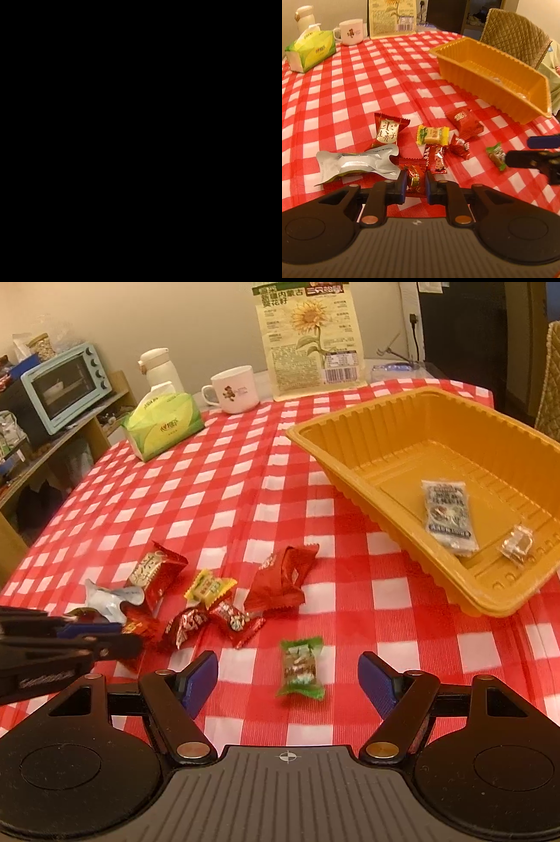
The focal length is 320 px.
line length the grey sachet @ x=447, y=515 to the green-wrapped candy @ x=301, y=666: 16.9 cm
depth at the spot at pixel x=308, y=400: 54.9 cm
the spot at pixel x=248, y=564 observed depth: 28.2 cm
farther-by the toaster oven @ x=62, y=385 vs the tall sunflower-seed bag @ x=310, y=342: 43.6 cm
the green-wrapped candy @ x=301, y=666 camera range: 19.3 cm
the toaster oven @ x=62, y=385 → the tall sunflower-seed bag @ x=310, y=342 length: 109.6 cm
